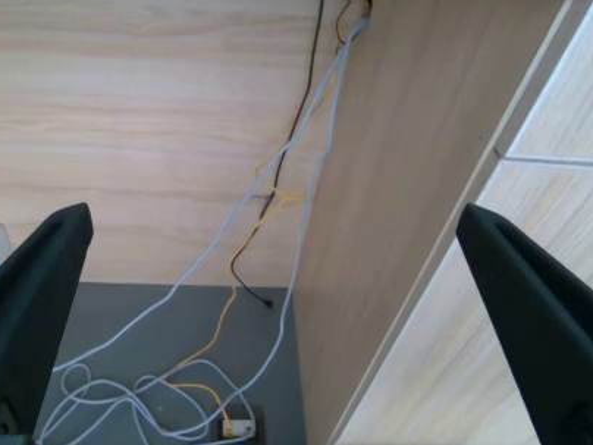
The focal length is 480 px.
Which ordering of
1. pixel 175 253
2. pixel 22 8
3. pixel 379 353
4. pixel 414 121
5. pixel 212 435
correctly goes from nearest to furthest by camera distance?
1. pixel 414 121
2. pixel 379 353
3. pixel 22 8
4. pixel 212 435
5. pixel 175 253

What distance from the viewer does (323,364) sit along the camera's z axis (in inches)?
35.90

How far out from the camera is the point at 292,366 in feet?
3.64

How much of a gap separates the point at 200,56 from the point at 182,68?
0.04 metres

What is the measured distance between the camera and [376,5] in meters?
0.74

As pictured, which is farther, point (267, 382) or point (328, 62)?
point (267, 382)

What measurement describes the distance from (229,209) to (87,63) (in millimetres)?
403

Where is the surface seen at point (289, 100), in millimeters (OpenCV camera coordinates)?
(-14, -214, 895)

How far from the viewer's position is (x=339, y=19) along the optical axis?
79.4 centimetres

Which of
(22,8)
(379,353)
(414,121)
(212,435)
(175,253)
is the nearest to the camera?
(414,121)

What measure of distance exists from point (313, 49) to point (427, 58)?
31.9 centimetres

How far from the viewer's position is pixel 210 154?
37.78 inches

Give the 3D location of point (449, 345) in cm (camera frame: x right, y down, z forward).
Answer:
(18.3, 15.1, 62.0)

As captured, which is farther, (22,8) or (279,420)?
(279,420)

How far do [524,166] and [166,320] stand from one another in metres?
0.90

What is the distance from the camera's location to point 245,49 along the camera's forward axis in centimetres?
82.4

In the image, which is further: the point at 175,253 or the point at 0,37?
the point at 175,253

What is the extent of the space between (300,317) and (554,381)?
3.458 feet

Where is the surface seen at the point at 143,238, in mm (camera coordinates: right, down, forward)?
(-347, 39, 1093)

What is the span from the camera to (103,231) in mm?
1074

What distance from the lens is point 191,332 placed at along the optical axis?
111.9 cm

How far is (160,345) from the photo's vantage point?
42.86 inches

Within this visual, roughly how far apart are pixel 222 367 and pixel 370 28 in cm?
73.9
